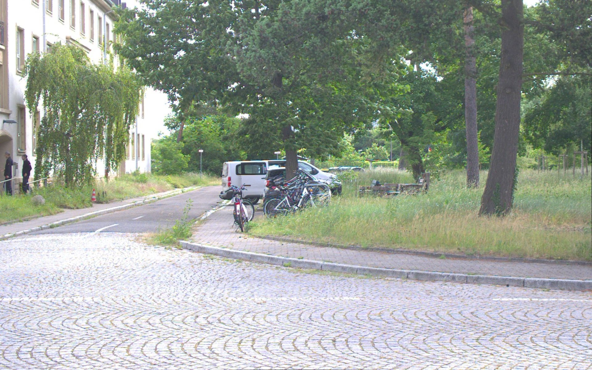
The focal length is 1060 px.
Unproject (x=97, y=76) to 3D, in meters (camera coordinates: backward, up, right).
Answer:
(-46.10, 4.55, -8.58)

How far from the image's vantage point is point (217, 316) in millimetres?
10577

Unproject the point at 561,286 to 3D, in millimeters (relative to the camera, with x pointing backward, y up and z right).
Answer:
(-13746, -1361, 3474)

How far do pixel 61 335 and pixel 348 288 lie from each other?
16.0 ft

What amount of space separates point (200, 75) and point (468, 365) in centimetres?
2767

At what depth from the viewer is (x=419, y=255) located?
679 inches

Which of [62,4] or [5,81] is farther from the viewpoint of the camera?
[62,4]

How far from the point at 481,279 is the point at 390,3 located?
662cm

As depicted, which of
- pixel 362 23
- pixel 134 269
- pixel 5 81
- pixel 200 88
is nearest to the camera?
pixel 134 269

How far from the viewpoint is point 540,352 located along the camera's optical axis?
27.8 ft

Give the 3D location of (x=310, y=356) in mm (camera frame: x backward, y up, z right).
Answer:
(-8317, -1369, 130)

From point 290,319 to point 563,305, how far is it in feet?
10.4

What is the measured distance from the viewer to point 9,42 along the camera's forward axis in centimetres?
4392

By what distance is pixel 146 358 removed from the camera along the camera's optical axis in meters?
8.27

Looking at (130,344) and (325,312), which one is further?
(325,312)

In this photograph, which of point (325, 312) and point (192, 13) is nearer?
point (325, 312)

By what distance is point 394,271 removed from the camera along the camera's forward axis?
15399mm

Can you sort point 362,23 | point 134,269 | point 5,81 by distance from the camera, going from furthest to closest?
point 5,81
point 362,23
point 134,269

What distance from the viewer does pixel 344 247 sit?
1875 centimetres

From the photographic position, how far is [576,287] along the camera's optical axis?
13.6 metres

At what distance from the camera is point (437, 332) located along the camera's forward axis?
942cm

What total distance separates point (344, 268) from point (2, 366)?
871 centimetres

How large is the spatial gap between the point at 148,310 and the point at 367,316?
2340mm
